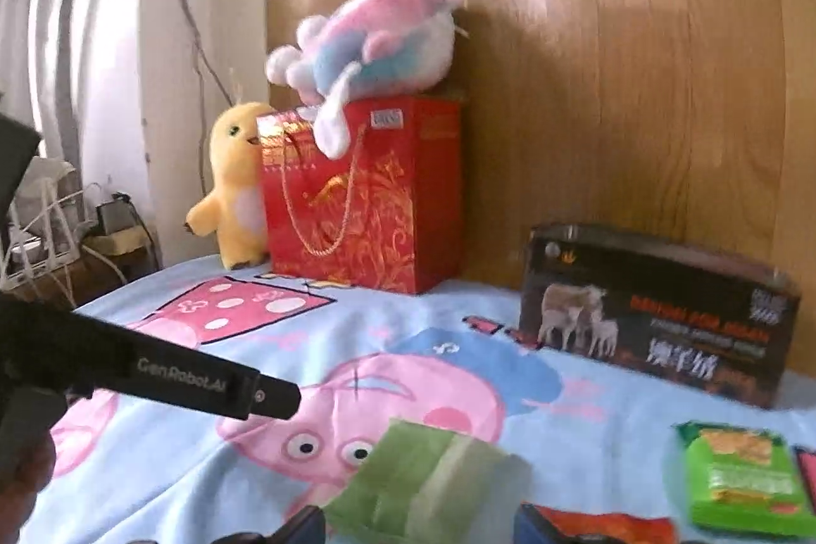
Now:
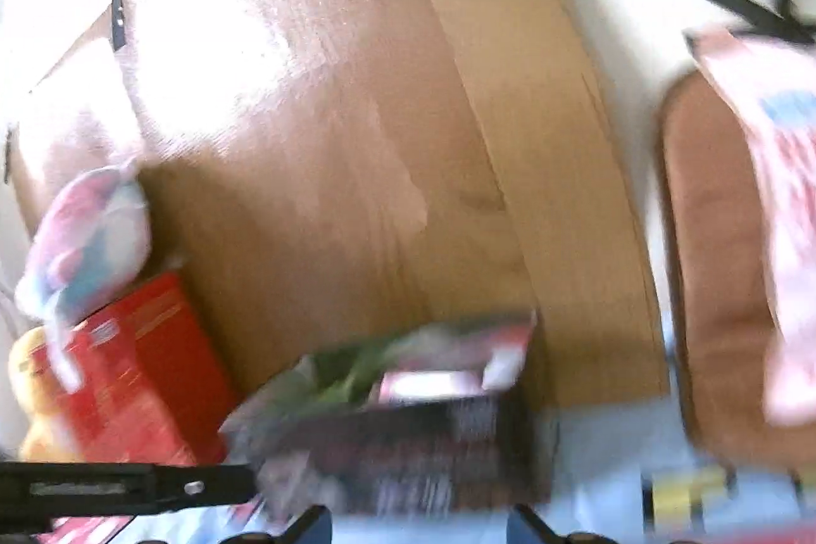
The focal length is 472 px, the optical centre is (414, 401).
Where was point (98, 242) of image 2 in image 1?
[418, 40]
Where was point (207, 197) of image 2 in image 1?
[519, 55]
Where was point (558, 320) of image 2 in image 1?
hidden
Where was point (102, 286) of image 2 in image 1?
[400, 79]
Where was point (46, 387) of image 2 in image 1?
[255, 157]
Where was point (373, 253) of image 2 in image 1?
[661, 168]
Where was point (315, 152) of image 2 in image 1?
[647, 69]
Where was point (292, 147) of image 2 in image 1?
[627, 55]
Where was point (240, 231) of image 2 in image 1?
[541, 96]
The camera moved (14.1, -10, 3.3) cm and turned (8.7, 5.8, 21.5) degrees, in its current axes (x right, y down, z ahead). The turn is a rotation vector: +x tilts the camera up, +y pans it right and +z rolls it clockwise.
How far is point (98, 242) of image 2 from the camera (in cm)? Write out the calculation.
In image 1: (418, 40)
Lens distortion: too large to triangulate
Depth by eye ≈ 33.5 cm
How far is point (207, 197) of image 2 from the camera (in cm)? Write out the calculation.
In image 1: (519, 55)
Lens distortion: too large to triangulate
Depth by eye ≈ 39.2 cm
